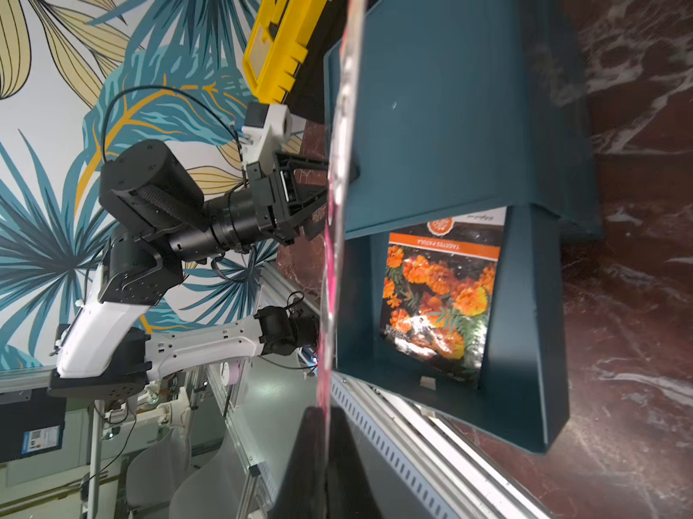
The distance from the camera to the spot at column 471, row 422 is 214 mm.
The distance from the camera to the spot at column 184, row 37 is 590 mm.
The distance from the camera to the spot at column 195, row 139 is 663 mm.
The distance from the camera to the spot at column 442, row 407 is 230 mm.
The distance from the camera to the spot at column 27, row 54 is 454 mm.
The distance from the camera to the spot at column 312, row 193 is 293 mm.
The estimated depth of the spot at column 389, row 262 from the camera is 331 mm.
